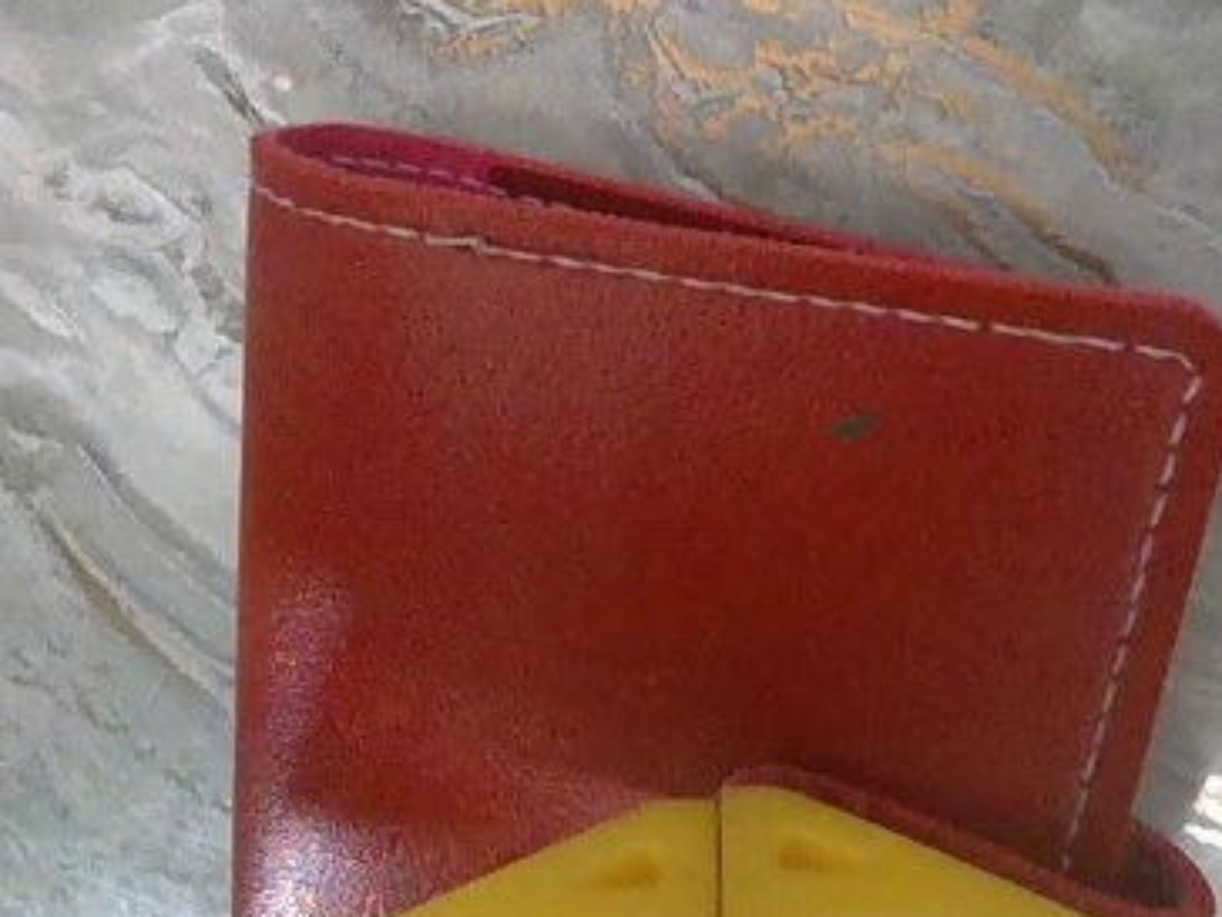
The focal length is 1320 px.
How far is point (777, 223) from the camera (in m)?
0.100
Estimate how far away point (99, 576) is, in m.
0.138
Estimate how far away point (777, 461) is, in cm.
8.9
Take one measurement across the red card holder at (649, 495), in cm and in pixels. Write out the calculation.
Real size ≈ 7.4 cm
Edges: (241, 551), (1188, 573)
Apparent size = sqrt((1188 - 241)^2 + (573 - 551)^2) = 947 px
